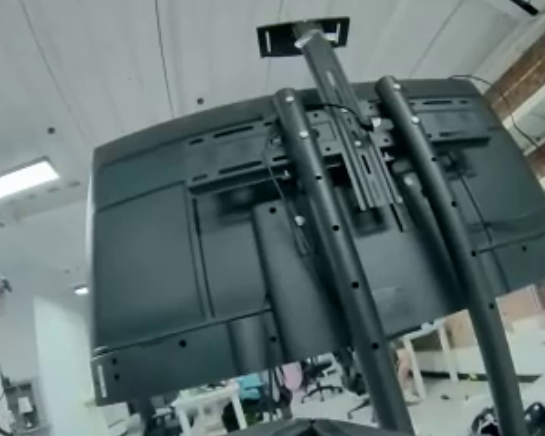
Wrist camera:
**Question:** Judging from the image, how far is the point at (106, 270) from the spot at pixel (352, 270)? Don't use digits.
**Answer:** fifty-two centimetres

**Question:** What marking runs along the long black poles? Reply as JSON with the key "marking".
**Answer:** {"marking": "a row of small round holes"}

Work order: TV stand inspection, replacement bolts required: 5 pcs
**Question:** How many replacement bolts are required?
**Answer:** The work order requires 5 replacement bolts.

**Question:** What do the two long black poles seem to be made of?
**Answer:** Black-coated metal

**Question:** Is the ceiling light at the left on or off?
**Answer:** The ceiling light is on.

